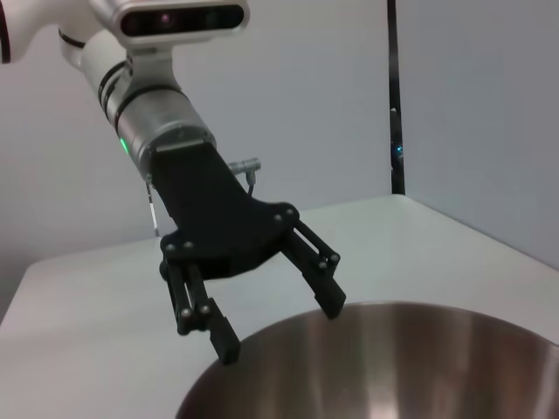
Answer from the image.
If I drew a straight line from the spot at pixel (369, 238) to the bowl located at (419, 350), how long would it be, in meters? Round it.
Straight line: 0.39 m.
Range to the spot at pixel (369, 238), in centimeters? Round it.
That's 73 cm.
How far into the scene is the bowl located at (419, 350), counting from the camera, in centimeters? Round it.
Roughly 35 cm from the viewpoint.
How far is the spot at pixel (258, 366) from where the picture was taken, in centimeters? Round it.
34 cm from the camera.
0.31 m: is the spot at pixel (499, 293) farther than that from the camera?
Yes.
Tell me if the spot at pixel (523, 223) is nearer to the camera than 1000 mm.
Yes.
